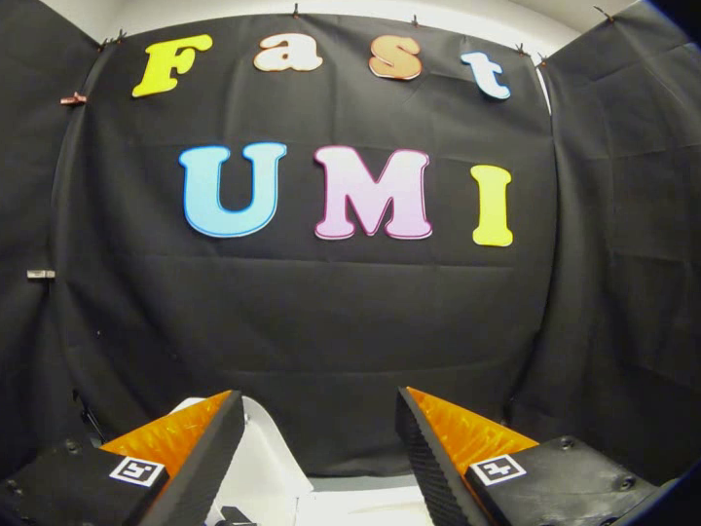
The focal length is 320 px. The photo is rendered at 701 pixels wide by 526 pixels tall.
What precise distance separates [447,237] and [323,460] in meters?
1.08

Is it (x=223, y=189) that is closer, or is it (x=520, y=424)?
(x=223, y=189)

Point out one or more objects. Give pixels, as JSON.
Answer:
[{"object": "small square marker", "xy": [136, 471]}]

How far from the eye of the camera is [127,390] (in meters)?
0.91

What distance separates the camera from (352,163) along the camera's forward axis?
99.2 cm

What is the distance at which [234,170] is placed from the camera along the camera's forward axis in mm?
933

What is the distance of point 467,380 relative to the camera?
42.48 inches

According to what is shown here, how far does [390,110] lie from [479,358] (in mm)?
1086

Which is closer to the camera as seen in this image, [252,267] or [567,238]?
[252,267]

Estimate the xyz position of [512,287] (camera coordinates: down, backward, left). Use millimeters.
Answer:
(103, -1079, -606)

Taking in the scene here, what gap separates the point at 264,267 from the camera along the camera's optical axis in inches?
36.59

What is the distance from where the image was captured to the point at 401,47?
1.04 m

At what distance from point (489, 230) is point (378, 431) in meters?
0.94

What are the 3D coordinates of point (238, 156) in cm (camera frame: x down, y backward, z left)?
(-40.0, -93.8, 35.9)

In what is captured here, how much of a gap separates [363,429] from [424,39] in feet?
6.11

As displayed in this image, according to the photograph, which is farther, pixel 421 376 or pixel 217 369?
pixel 421 376

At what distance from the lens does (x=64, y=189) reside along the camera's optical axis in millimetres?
817

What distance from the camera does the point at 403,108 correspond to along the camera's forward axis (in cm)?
103.2
